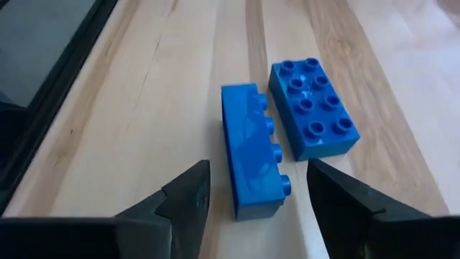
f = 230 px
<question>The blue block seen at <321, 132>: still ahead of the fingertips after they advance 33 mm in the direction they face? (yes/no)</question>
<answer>No</answer>
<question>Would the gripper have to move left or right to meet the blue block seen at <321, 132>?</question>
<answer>Right</answer>
